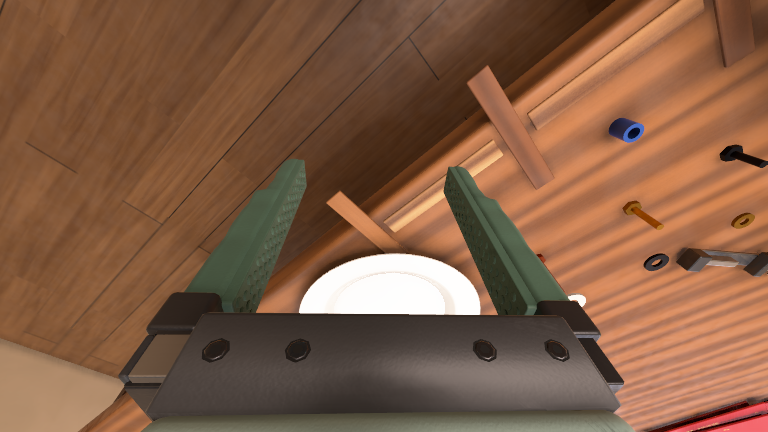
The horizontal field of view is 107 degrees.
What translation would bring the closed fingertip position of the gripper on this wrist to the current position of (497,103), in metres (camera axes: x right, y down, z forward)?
(0.119, -0.091, 0.123)

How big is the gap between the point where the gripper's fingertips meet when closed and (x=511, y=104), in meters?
0.21

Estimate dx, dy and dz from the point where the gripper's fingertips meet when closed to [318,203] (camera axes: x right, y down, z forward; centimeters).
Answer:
(-26.6, -2.8, 101.2)

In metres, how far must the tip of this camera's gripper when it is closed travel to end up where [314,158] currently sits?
0.96

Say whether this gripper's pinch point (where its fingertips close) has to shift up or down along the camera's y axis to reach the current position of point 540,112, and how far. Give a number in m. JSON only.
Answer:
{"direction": "up", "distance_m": 0.084}

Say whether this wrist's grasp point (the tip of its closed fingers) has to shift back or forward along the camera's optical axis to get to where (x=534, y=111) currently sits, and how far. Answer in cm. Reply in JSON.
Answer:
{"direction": "forward", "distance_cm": 12.9}

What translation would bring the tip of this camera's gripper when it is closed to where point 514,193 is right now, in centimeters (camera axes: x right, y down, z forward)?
(16.5, -0.5, 18.6)

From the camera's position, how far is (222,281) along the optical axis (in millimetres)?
81

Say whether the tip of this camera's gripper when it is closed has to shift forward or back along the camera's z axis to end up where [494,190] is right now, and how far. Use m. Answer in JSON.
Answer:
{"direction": "forward", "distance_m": 0.183}

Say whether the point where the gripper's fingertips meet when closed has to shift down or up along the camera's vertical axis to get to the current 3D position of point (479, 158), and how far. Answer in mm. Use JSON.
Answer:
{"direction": "up", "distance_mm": 41}

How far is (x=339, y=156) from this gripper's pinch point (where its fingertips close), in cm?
94.0

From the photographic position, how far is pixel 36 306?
1440 mm

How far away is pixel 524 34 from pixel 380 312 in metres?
0.94

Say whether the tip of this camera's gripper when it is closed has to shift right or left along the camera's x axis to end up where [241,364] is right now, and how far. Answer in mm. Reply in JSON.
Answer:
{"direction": "left", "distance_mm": 22}

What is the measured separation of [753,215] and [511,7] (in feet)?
2.54

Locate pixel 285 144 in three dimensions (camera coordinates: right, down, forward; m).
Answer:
(-0.357, -0.259, 1.038)

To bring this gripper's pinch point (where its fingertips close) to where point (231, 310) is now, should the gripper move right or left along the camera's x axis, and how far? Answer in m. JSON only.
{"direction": "left", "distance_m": 0.037}

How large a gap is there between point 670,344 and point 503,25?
902 mm

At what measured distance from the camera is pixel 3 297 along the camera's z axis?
4.583 feet

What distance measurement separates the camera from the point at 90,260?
1.29m
